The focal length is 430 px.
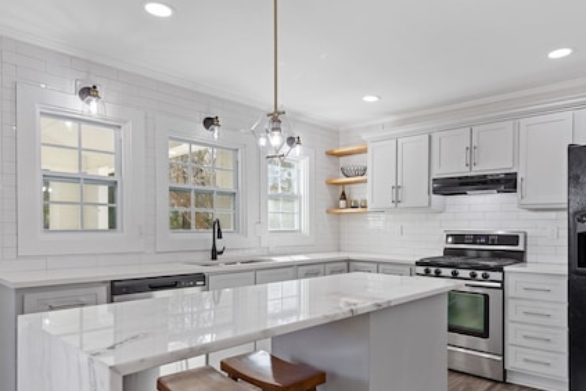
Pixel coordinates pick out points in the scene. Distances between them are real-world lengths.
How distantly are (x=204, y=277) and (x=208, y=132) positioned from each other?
4.71ft

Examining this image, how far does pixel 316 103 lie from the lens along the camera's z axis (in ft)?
14.8

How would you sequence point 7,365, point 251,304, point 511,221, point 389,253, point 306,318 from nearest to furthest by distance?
1. point 306,318
2. point 251,304
3. point 7,365
4. point 511,221
5. point 389,253

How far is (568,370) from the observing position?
285 cm

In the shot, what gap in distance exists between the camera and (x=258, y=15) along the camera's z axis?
2.73 m

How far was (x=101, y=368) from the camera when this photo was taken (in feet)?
3.35

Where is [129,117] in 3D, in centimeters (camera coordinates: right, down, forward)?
(-128, -61, 360)

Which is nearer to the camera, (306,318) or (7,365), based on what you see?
(306,318)

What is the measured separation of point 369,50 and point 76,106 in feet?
7.06

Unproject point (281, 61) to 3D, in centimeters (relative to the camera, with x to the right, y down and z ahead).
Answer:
(-7, -102, 343)

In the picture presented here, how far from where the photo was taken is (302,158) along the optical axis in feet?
16.8

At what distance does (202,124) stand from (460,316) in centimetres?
286

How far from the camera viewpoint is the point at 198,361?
312 cm

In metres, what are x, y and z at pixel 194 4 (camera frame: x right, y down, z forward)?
(-0.56, -1.09, 2.63)

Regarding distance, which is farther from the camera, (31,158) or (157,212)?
(157,212)

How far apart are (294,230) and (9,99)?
2.88m

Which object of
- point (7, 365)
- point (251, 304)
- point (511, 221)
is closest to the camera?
point (251, 304)

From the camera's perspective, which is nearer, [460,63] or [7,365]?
[7,365]

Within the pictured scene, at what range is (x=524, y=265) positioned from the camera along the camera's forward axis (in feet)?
11.6

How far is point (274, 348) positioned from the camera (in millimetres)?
2231

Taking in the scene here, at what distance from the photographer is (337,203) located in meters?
5.46

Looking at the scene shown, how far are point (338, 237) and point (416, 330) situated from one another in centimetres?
340

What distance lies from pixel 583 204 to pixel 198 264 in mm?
2915
